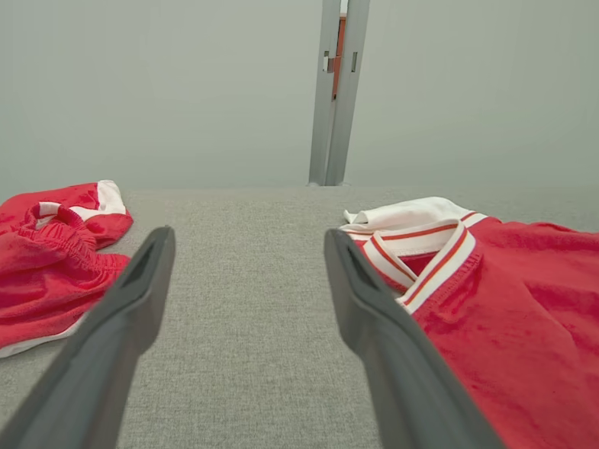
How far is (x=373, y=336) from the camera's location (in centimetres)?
7.8

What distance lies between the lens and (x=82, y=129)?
2.176ft

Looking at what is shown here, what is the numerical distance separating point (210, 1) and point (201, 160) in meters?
0.285

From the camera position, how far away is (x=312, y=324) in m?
0.268

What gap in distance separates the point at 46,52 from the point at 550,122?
0.986 meters

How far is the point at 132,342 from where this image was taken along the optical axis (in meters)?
0.072

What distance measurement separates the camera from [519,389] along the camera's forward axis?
8.69 inches

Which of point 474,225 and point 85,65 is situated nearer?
point 474,225

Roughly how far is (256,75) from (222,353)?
571 mm

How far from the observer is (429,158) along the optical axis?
82.5cm

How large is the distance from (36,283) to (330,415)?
0.674 ft

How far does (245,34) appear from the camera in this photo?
64.3 cm

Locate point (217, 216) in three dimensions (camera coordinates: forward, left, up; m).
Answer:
(0.391, 0.088, 0.008)

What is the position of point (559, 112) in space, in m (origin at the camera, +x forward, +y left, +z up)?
(0.822, -0.517, 0.226)

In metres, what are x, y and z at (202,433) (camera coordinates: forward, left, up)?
(0.196, 0.052, -0.114)

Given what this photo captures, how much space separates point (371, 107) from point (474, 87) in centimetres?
19.6

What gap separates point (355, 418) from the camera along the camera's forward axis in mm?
215

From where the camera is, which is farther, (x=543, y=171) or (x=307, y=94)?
(x=543, y=171)

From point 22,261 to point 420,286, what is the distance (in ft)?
0.863

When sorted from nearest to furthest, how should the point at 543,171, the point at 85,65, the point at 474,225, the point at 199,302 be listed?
the point at 199,302 → the point at 474,225 → the point at 85,65 → the point at 543,171

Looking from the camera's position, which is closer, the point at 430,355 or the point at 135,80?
the point at 430,355

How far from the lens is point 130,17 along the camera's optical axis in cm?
59.2

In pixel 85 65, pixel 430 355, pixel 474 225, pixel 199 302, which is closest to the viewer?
pixel 430 355
